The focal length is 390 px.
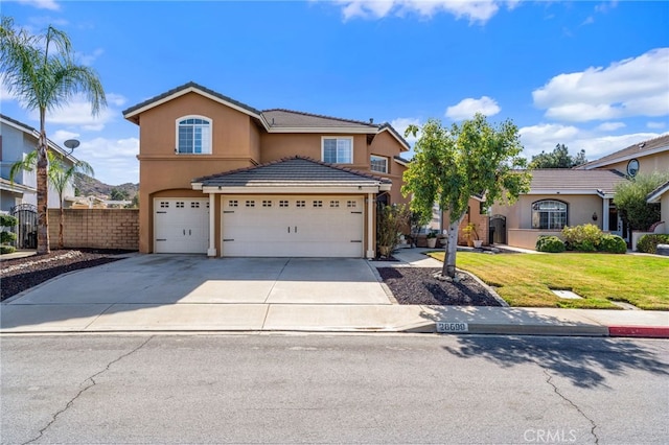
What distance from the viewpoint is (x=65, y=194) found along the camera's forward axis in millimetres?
24234

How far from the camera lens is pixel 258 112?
16.1 metres

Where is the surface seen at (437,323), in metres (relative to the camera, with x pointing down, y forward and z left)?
(1.87, 7.13, -1.91)

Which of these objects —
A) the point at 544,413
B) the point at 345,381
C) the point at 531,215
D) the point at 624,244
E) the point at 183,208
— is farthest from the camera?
the point at 531,215

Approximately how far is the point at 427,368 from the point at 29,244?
1923 cm

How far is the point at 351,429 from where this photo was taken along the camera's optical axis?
3.62 m

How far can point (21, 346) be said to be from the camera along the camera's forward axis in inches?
239

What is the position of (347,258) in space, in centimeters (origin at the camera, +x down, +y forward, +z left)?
(138, 1472, -50)

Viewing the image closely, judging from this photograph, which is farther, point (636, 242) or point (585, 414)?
point (636, 242)

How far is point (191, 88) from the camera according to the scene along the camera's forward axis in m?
15.9

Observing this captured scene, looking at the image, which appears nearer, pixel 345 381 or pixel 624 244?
pixel 345 381

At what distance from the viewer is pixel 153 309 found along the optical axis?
7.94 meters

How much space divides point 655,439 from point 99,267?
13418 mm

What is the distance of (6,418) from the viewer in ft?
12.5

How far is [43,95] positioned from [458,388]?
15524 millimetres

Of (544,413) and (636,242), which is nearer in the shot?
(544,413)

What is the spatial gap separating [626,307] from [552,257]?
841 cm

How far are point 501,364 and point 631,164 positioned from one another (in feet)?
96.2

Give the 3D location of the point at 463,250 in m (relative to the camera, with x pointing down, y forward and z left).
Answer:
(1.43, 19.94, -6.68)

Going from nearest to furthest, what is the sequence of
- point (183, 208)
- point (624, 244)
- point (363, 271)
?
1. point (363, 271)
2. point (183, 208)
3. point (624, 244)

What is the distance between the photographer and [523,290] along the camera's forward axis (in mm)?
9422

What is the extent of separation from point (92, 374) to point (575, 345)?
7204mm

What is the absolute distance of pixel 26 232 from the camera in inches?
682
